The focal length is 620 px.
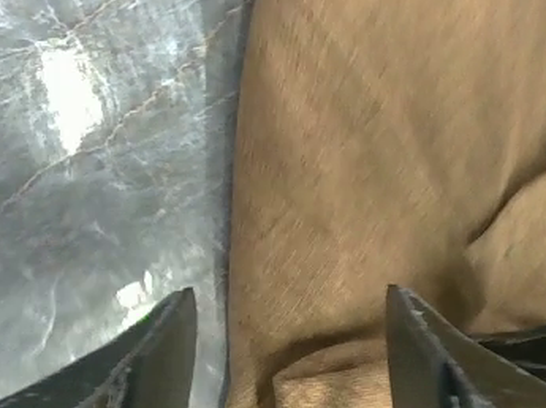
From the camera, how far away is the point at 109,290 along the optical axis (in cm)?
15.7

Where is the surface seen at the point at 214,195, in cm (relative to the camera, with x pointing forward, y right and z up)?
(16.9, -1.6, 0.2)

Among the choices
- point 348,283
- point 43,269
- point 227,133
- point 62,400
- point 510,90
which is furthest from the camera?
point 510,90

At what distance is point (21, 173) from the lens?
0.139 metres

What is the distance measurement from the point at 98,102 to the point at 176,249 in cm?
4.3

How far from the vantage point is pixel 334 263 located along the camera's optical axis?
0.192 meters

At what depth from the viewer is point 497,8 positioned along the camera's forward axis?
0.220 meters

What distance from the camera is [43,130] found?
0.460ft

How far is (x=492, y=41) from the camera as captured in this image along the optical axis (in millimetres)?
222

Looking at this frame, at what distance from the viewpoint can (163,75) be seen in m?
0.154

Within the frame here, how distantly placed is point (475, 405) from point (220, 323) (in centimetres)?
10.9

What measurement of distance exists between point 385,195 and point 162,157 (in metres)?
0.080

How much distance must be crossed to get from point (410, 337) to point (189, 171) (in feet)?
0.244

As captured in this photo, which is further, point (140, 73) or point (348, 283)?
point (348, 283)

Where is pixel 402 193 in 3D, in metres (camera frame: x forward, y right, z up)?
(0.209, 0.044, 0.003)

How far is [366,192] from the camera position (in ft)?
0.648

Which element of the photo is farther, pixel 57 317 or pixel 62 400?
pixel 57 317

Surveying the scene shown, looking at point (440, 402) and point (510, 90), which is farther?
point (510, 90)

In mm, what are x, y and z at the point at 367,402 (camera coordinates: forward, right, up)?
(181, 28, -59)

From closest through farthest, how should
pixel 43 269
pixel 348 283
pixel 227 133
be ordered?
pixel 43 269, pixel 227 133, pixel 348 283

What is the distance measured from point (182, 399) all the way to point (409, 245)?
0.365 feet

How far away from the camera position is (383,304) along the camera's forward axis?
0.210 m

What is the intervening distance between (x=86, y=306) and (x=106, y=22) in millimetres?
68
